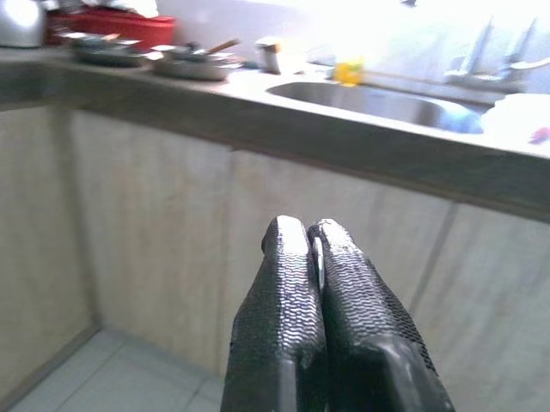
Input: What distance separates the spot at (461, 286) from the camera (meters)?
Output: 0.576 m
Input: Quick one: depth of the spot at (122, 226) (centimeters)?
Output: 84.1 cm
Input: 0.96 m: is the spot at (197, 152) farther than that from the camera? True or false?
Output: false
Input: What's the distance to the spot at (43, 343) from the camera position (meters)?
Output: 0.880 m
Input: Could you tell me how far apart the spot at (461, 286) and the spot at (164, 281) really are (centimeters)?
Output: 64.9 cm
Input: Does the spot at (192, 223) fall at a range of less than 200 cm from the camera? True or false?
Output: true
